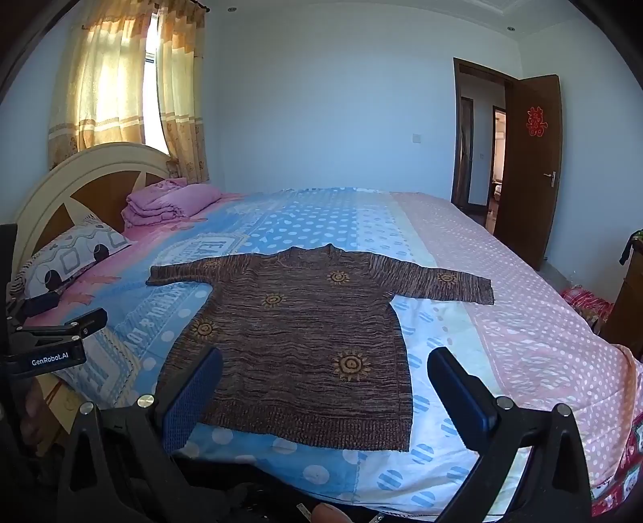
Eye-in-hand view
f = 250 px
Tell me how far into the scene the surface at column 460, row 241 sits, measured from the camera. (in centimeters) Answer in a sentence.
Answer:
The surface at column 460, row 241 appears at a camera distance of 77.5 centimeters.
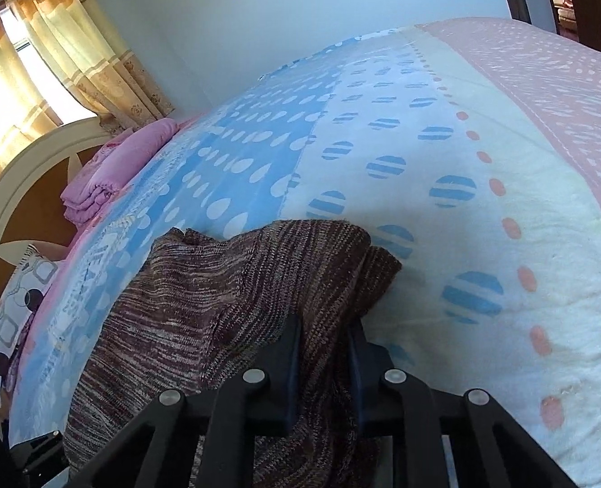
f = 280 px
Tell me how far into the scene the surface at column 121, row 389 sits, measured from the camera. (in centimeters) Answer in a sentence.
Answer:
The surface at column 121, row 389 appears at a camera distance of 13.5 centimeters.
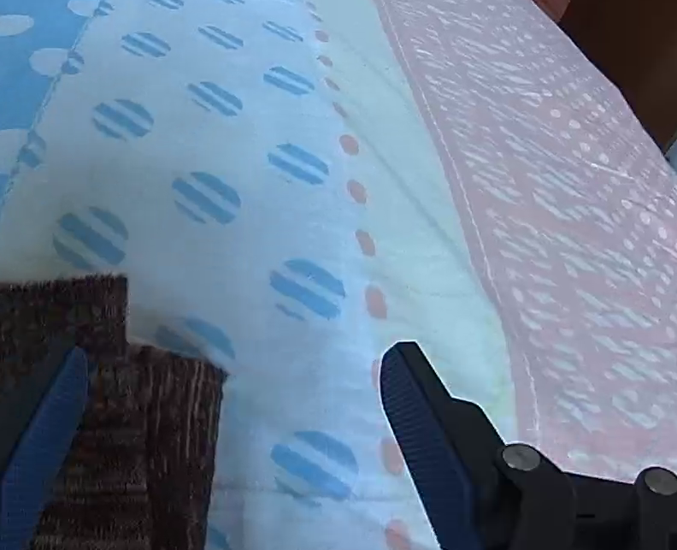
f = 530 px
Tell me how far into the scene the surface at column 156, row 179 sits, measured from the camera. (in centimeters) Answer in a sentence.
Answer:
The surface at column 156, row 179 appears at a camera distance of 21.5 centimeters.
